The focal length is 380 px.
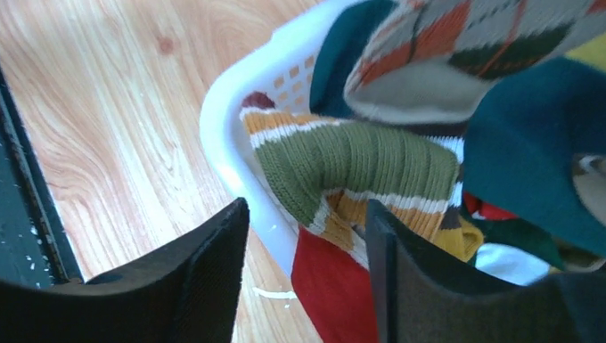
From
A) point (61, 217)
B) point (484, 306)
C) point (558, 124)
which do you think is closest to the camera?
point (484, 306)

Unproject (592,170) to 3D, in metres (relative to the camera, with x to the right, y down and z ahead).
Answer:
(0.115, 0.000, 0.146)

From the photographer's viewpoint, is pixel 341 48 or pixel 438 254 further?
pixel 341 48

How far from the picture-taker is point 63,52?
297 millimetres

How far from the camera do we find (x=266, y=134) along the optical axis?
0.13m

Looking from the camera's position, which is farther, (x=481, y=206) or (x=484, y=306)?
(x=481, y=206)

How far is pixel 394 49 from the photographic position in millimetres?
122

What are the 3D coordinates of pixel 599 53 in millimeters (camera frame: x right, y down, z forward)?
(139, -56, 169)

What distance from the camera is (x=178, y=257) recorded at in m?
0.09

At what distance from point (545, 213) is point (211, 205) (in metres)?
0.21

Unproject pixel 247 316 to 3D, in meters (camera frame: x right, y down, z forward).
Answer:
(-0.038, 0.099, 0.267)

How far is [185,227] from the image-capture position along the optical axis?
0.903 feet

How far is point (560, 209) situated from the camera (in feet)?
0.57

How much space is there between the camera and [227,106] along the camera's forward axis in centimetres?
18.5

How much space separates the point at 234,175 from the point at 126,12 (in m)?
0.21

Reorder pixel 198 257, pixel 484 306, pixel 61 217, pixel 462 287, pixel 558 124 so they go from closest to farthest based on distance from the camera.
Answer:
pixel 484 306 → pixel 462 287 → pixel 198 257 → pixel 558 124 → pixel 61 217

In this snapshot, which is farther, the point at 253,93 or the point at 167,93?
the point at 167,93

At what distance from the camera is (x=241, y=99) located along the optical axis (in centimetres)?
18.8

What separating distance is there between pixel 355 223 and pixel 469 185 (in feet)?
0.22

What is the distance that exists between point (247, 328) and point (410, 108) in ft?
0.64

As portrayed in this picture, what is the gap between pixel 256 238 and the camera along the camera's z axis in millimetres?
278

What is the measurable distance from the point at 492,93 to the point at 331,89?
7.7 cm

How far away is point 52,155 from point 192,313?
9.99 inches
